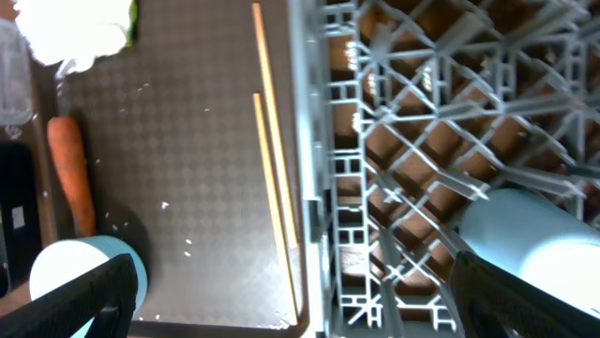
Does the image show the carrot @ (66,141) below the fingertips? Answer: No.
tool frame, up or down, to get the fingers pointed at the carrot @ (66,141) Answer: For pointing at the carrot @ (66,141), the required vertical shift in gripper coordinates is down.
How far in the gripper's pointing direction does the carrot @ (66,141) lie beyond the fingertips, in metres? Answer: 0.232 m.
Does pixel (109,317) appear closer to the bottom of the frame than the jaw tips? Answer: Yes.
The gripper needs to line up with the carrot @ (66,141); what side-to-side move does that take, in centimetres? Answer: Around 24.9 cm to the left.
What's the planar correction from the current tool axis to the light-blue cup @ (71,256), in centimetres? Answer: It's 23.5 cm to the left and 14.3 cm down in the gripper's frame.
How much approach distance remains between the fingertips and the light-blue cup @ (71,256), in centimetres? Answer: That'd be 17.2 cm.
